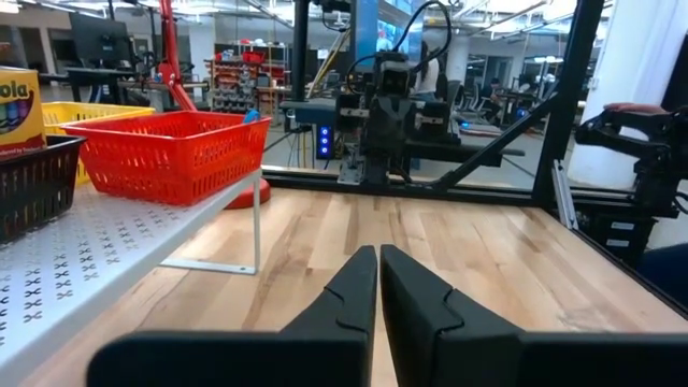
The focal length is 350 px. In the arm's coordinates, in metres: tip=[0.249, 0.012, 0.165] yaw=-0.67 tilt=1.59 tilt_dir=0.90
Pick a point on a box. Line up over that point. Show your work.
Box: at (23, 133)
Going straight down, the gripper lands: below the picture
Gap right in the picture: about -0.203 m
Gap up in the picture: about 0.108 m
Picture right, in the arm's axes = (cos(yaw), sin(yaw)) = (cos(-0.67), sin(-0.67)) = (0.784, -0.621)
Picture up, in the arm's axes = (-sin(yaw), cos(yaw)) = (0.621, 0.784)
Move = gap right * picture right + gap up * picture up = -0.203 * (0.784, -0.621) + 0.108 * (0.621, 0.784) = (-0.092, 0.211) m
Target = tip + move = (0.249, 0.012) + (-0.092, 0.211) = (0.157, 0.223) m
Distance to move = sqrt((-0.092)^2 + 0.211^2) = 0.230 m
Lined up before the move (within 0.02 m)? 0.230 >= 0.02, so no
